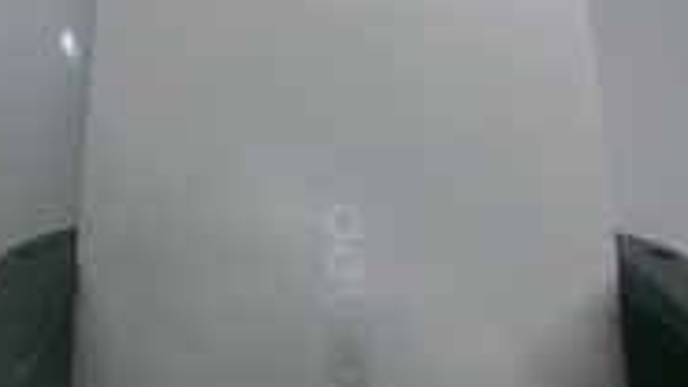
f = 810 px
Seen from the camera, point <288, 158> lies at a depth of 90 millimetres.
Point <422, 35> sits 96 millimetres from the camera.
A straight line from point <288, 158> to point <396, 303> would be 20 millimetres long.
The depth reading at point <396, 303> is 87 millimetres.
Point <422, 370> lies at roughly 86 millimetres from the camera.
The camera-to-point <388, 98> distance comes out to 93 millimetres.
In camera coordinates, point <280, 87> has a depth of 93 millimetres.
